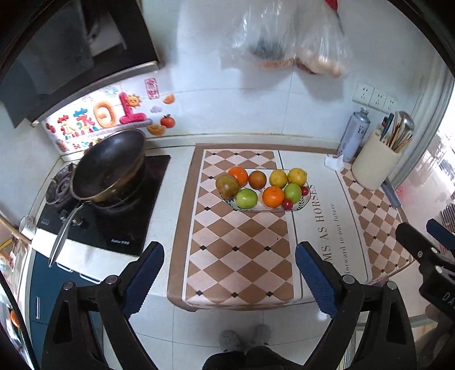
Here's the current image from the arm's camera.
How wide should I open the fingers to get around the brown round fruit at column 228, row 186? 5.5 cm
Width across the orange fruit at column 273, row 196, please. 6.3 cm
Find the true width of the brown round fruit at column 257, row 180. 5.4 cm
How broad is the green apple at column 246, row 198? 5.9 cm
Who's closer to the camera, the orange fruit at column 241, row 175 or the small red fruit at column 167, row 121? The orange fruit
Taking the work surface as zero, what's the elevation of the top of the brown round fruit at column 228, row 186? 8.7 cm
